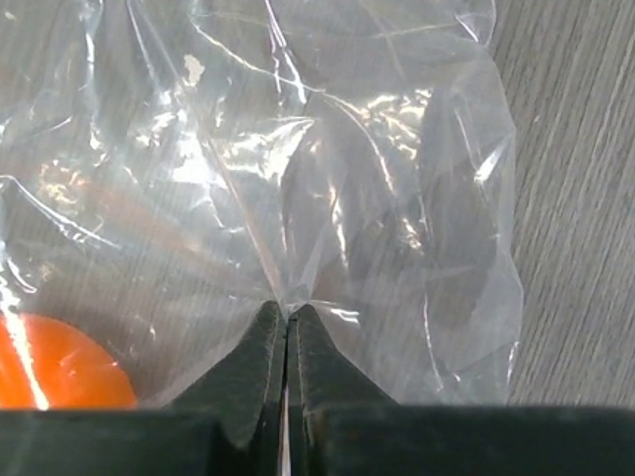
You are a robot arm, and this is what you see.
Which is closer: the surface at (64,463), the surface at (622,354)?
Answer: the surface at (64,463)
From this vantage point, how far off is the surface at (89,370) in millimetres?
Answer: 154 millimeters
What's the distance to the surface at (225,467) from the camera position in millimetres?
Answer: 44 millimeters
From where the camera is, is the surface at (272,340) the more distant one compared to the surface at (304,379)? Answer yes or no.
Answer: yes
